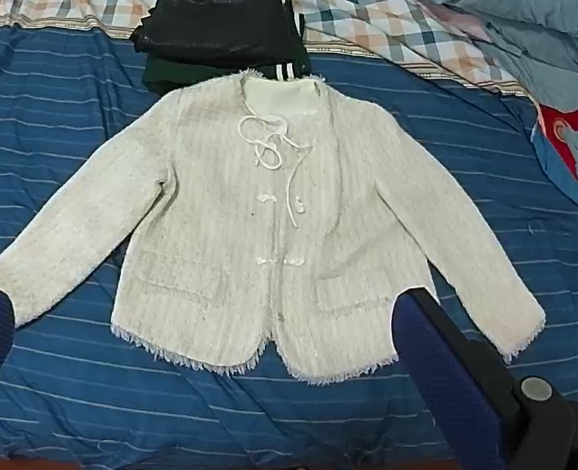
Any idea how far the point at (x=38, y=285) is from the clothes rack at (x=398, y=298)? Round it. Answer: I'd need a view that shows the clothes rack, and this one doesn't.
Between the point at (x=554, y=38) and the point at (x=67, y=426), which is at greater depth? Answer: The point at (x=554, y=38) lies farther out.
Point to the cream tweed jacket, then give the depth in cm. Answer: (x=265, y=232), 97 centimeters
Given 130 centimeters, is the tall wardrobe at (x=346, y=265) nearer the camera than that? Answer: I can't find the tall wardrobe in this picture.
Depth to the point at (x=43, y=124), please. Round it. Answer: About 97 centimeters from the camera.
